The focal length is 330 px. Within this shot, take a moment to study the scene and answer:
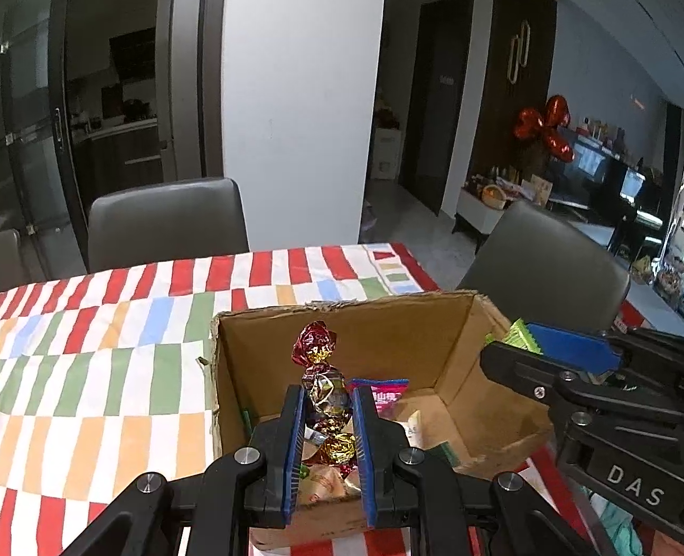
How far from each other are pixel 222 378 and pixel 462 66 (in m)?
2.91

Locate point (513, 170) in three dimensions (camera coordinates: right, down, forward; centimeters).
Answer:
(140.2, -91.3, 230.2)

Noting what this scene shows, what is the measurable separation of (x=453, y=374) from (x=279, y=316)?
203 mm

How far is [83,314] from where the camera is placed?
0.41 meters

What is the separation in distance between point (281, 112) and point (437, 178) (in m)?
2.05

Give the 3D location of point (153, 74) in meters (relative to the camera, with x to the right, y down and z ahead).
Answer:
(-1.856, -2.151, 2.416)

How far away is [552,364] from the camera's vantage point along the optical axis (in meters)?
0.10

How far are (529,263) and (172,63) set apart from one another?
4.900ft

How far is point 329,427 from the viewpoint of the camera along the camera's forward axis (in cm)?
10.7

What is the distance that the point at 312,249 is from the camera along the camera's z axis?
2.046 feet

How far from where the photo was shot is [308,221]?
4.693ft

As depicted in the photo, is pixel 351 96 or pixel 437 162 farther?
pixel 437 162

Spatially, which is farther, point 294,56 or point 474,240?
point 474,240

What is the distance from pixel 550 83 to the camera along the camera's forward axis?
1.92 meters

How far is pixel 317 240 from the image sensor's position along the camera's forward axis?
1501 millimetres

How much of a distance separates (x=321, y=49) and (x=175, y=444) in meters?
1.29

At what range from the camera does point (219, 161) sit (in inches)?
45.91

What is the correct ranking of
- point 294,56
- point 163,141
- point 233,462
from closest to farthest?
point 233,462, point 294,56, point 163,141

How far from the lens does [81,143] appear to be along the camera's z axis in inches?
88.26

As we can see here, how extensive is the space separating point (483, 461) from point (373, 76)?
4.393 ft

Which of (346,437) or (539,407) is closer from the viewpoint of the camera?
(346,437)

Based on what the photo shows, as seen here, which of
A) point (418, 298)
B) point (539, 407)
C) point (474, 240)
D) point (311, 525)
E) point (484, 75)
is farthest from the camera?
point (474, 240)

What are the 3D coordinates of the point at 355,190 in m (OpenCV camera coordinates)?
(0.060, -0.388, 1.409)
